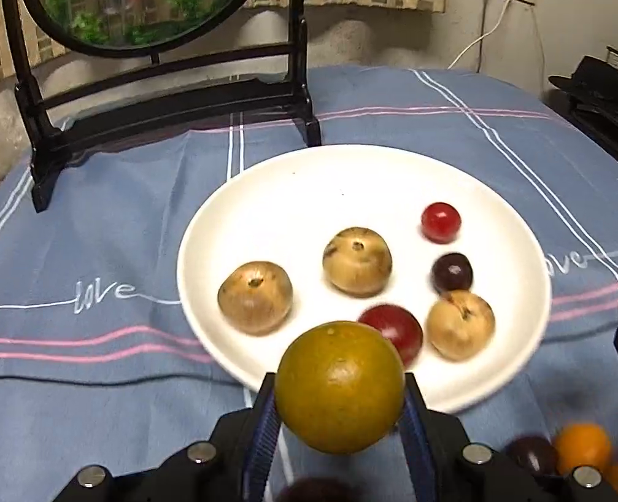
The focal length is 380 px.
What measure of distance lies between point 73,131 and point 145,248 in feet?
0.818

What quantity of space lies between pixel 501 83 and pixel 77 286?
2.347ft

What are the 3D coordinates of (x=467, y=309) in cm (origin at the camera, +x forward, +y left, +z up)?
(20.1, -9.0, -3.3)

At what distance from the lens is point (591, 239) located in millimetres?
286

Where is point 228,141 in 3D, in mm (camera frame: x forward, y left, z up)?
(439, 98, 134)

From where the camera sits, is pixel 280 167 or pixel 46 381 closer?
pixel 46 381

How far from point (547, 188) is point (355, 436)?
1.209 ft

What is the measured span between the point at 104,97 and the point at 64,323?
0.982 meters

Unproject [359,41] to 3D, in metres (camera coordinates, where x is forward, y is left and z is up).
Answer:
(0.999, -0.138, 0.630)

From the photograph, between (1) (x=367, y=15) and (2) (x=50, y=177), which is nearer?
(2) (x=50, y=177)

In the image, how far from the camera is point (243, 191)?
306 mm

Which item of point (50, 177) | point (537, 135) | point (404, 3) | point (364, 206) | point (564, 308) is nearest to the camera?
point (564, 308)

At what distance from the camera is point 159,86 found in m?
0.974

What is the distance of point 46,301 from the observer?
256mm

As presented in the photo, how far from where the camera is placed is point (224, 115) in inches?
19.48

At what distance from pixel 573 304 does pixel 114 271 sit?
0.356 meters

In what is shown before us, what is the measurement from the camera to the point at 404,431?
96 millimetres

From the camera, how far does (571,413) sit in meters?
0.177

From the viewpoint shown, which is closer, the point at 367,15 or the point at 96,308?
the point at 96,308

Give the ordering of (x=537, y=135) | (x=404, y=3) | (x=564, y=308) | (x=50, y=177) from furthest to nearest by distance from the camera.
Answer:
(x=404, y=3)
(x=537, y=135)
(x=50, y=177)
(x=564, y=308)

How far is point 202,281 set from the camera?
0.240 m

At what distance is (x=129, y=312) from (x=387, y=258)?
0.176m

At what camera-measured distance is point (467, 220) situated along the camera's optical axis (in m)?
0.297
